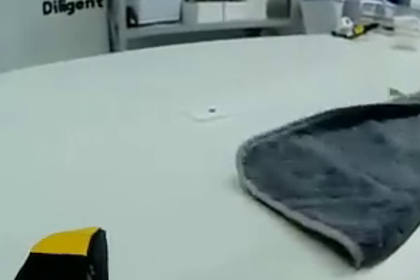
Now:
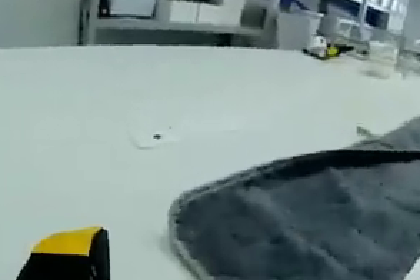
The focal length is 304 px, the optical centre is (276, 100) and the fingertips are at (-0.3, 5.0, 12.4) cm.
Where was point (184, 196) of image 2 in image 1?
[247, 143]
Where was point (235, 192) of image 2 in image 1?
[289, 139]
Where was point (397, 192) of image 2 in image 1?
out of view
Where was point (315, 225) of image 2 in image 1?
[361, 159]
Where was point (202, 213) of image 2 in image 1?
[264, 156]
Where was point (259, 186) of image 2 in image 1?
[310, 134]
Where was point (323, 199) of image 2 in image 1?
[366, 141]
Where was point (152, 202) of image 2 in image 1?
[215, 157]
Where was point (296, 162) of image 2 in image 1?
[340, 113]
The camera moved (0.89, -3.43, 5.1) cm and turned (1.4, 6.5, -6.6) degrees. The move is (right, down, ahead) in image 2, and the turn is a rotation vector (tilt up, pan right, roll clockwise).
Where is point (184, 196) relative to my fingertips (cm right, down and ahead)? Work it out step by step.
Match in image 1: (247, 143)
Lens distortion: too large to triangulate
Estimated depth ~ 22.6 cm
Right of the camera ~ -7.4 cm
Down from the camera ~ 7.6 cm
From the fingertips = (right, down, depth) - fingertips = (-7.4, 7.6, 22.6) - (-0.3, 5.0, 12.4) = (-7.1, 2.6, 10.2) cm
Between the fingers? no
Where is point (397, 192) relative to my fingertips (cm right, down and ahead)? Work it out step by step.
Match in image 1: out of view, so can't triangulate
Estimated depth ~ 32.1 cm
Right of the camera ~ 14.1 cm
Down from the camera ~ 10.6 cm
From the fingertips = (right, down, depth) - fingertips = (14.1, 10.6, 32.1) - (-0.3, 5.0, 12.4) = (14.4, 5.6, 19.7) cm
Between the fingers? no
